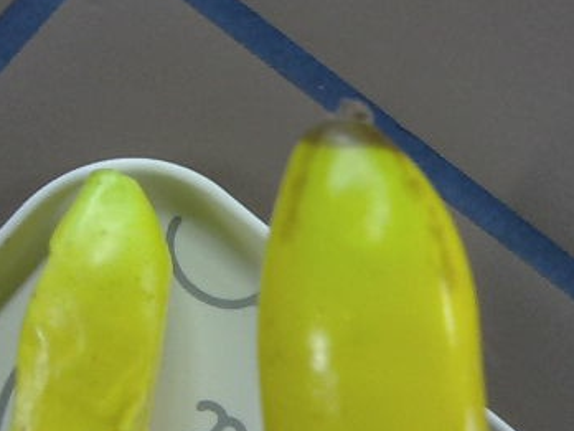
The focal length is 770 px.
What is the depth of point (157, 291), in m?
0.171
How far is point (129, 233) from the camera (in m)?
0.172
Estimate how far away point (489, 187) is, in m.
0.220
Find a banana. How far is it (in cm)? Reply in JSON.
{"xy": [94, 319], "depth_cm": 16.2}
